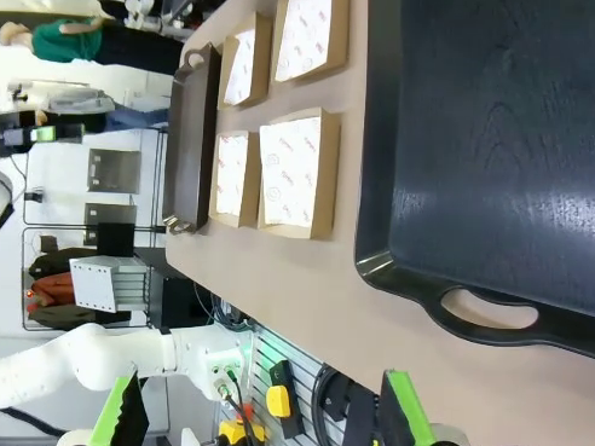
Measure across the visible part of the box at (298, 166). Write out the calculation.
True size ≈ 15.3 cm
Edges: (297, 237), (300, 111)
Apparent size = sqrt((300 - 297)^2 + (237 - 111)^2) = 126 px
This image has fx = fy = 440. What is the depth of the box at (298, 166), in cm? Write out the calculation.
Distance from the camera = focal length * true size / apparent size = 440 * 15.3 / 126 = 53.4 cm
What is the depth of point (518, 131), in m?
0.264
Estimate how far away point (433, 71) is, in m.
0.334
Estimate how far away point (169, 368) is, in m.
0.973
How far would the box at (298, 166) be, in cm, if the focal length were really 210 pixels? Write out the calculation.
Distance from the camera = focal length * true size / apparent size = 210 * 15.3 / 126 = 25.5 cm
